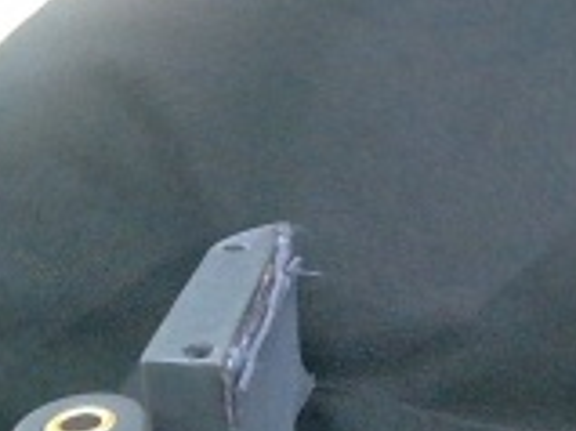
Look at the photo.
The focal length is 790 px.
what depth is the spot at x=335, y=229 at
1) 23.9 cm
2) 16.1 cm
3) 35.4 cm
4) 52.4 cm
2) 16.1 cm
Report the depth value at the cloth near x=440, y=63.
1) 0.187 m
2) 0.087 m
1) 0.187 m
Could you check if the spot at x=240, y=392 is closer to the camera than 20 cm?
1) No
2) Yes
2) Yes
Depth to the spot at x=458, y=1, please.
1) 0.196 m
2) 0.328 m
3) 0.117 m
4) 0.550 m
1) 0.196 m
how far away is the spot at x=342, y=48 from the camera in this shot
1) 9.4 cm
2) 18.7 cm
2) 18.7 cm
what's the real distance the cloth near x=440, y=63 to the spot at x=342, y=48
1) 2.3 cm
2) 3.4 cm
1) 2.3 cm
